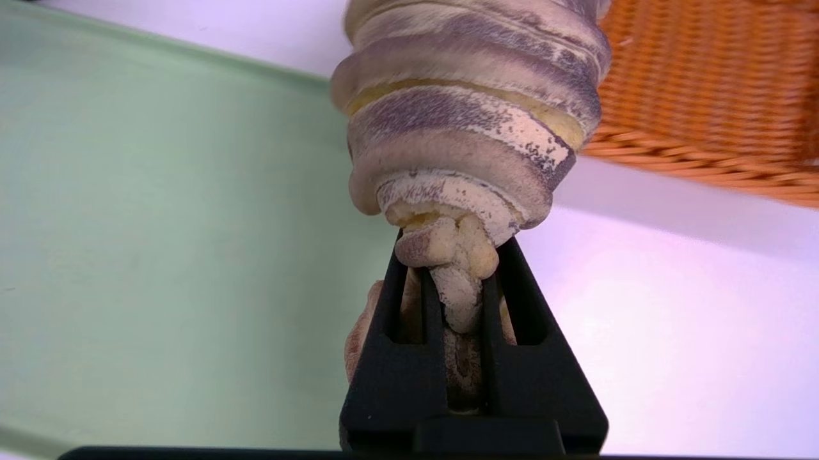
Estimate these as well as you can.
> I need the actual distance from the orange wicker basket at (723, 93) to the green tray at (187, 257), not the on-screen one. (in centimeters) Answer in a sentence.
The orange wicker basket at (723, 93) and the green tray at (187, 257) are 36.1 cm apart.
